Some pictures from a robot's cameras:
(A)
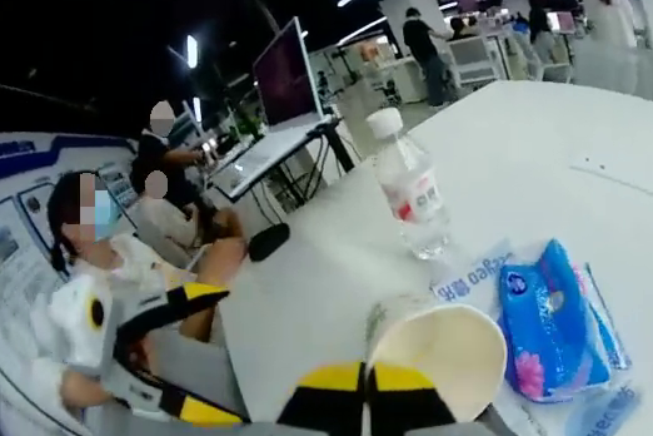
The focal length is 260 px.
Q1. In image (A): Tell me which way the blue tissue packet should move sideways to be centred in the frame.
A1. left

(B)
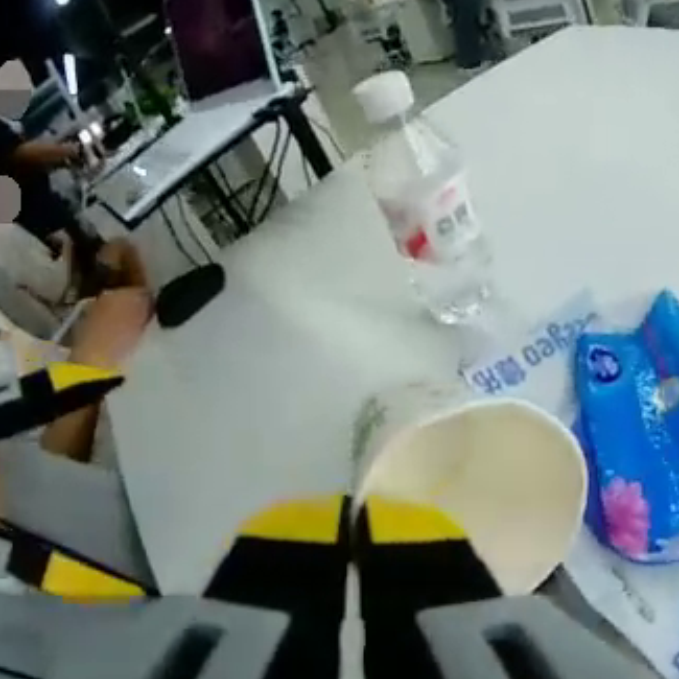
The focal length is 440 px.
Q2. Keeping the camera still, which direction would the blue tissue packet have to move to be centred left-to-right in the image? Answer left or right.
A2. left

